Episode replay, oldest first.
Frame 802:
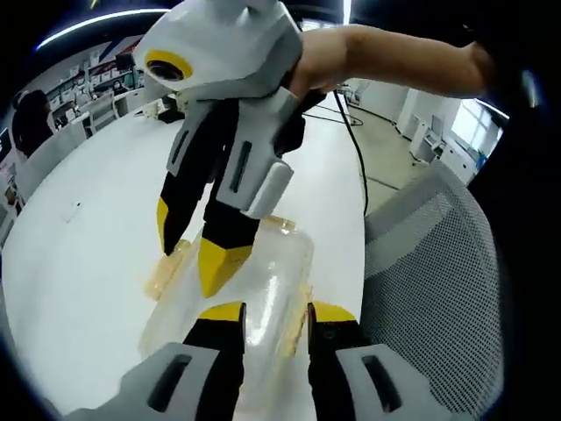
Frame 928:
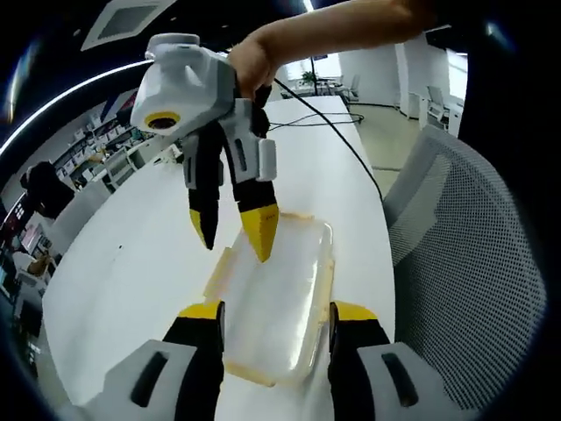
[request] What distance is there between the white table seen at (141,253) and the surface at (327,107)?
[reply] It comes to 119.6 centimeters.
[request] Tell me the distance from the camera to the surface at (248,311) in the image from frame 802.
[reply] 18.7 centimeters or so.
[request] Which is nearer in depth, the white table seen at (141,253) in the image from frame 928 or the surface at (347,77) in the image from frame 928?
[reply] The white table seen at (141,253) in the image from frame 928 is in front.
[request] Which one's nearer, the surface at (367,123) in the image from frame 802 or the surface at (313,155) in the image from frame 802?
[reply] Looks like the surface at (313,155) in the image from frame 802.
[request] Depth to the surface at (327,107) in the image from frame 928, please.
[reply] Somewhere near 99.7 centimeters.
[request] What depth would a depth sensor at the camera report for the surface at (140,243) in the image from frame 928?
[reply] That's 35.3 centimeters.
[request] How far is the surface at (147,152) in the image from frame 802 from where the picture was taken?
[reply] Approximately 38.7 centimeters.
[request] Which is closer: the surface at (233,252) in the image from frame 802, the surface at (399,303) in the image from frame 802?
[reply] Closer: the surface at (233,252) in the image from frame 802
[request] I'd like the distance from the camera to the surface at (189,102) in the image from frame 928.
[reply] Roughly 9.4 centimeters.
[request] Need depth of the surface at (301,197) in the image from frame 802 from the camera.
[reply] 32.4 centimeters, roughly.
